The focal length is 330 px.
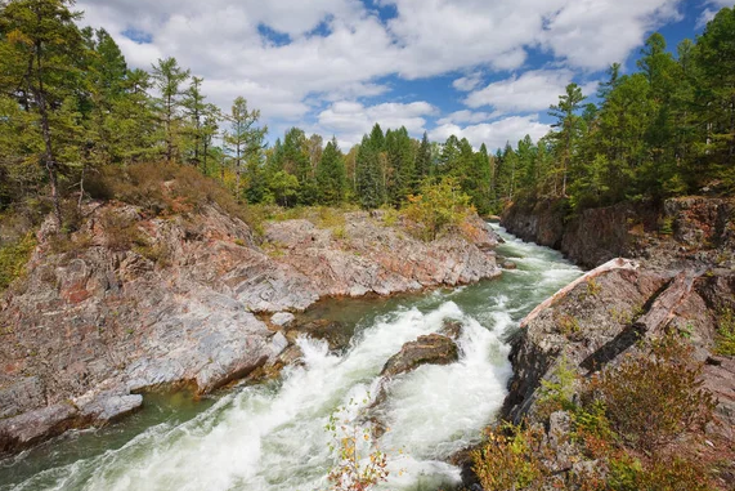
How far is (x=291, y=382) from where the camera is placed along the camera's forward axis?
12.7m

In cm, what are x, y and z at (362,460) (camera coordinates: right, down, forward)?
(-14, 584, 884)

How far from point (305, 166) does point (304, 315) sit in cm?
3575

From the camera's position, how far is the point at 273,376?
1291 cm

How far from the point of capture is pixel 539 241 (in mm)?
41041

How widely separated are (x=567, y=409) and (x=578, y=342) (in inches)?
141

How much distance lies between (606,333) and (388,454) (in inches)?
287

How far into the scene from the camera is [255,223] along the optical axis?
26.6 m

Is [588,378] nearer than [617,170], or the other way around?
[588,378]

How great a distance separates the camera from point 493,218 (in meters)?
67.1

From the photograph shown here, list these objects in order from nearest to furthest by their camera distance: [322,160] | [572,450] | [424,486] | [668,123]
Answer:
[572,450] < [424,486] < [668,123] < [322,160]

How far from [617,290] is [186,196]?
2301 centimetres

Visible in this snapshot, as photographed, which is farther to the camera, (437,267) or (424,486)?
(437,267)

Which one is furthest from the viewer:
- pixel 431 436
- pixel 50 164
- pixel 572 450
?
pixel 50 164

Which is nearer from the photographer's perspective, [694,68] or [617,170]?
[694,68]

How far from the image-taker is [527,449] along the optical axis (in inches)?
227

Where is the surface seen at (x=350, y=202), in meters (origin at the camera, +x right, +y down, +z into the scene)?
(-2.51, -6.44, 49.81)

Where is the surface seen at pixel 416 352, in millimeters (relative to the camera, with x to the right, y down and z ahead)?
(2031, 4424, 13507)

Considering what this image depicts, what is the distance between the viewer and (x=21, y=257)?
46.0 ft

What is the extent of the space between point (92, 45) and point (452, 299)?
129ft

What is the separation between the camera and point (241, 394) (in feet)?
38.9

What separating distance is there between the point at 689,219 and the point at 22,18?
3431 cm

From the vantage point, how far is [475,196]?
198 ft
